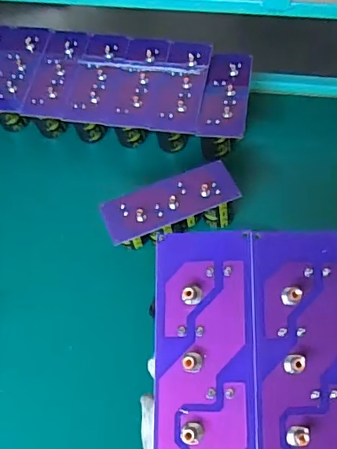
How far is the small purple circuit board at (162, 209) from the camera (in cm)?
51.9
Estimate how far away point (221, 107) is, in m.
0.579
